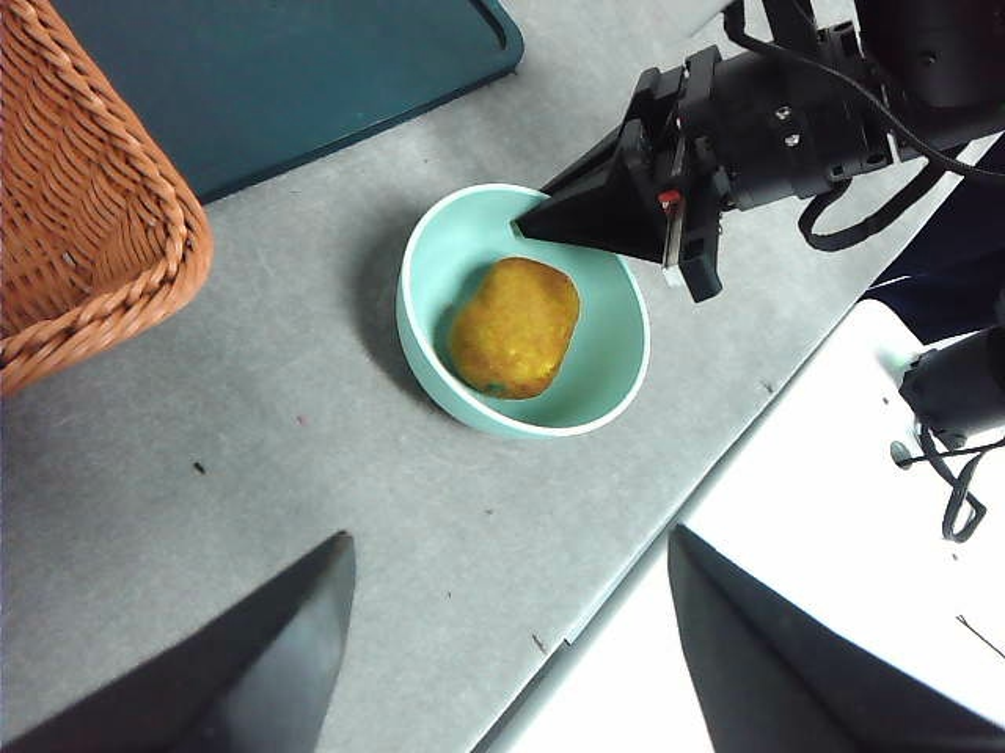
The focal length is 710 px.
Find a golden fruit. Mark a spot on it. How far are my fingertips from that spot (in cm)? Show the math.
Where the fingertips would meet: at (520, 548), depth ≈ 12.3 cm
Golden fruit: at (515, 327), depth ≈ 31.1 cm
Ahead = object depth - fingertip depth = 31.1 - 12.3 = 18.8 cm
Right of the fingertips ≈ 0.0 cm
Down from the fingertips ≈ -5.2 cm
Distance = √(ahead² + right² + down²) = √(18.8² + 0.0² + (-5.2)²) = 19.5 cm
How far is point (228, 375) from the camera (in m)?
0.294
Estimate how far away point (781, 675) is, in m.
0.079
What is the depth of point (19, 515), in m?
0.246
